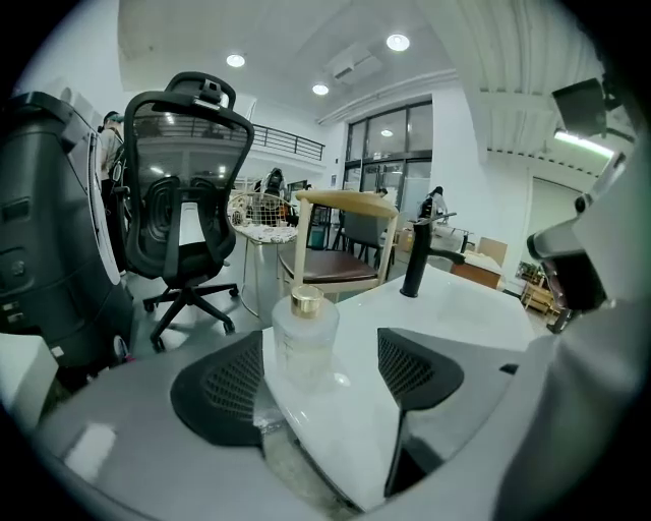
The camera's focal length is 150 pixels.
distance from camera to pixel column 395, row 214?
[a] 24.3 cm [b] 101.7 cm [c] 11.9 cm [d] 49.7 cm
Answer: d
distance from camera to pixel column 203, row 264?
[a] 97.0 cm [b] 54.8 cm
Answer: b
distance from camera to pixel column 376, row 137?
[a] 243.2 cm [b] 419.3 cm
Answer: b
